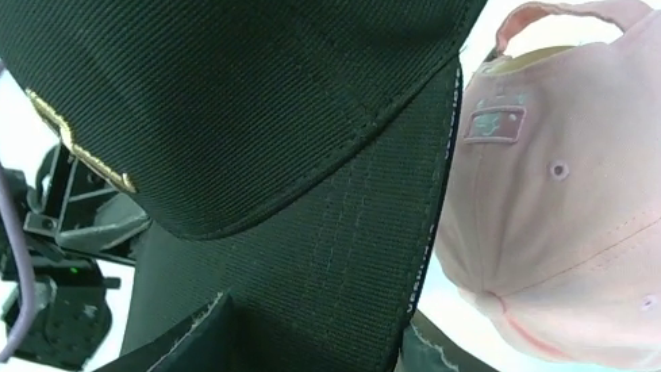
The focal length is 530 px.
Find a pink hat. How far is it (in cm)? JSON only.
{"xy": [602, 226], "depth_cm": 21.2}
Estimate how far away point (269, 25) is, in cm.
10.9
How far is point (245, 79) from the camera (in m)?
0.12
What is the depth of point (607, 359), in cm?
25.2
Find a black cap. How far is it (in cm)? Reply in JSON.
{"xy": [254, 73], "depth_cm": 11.6}
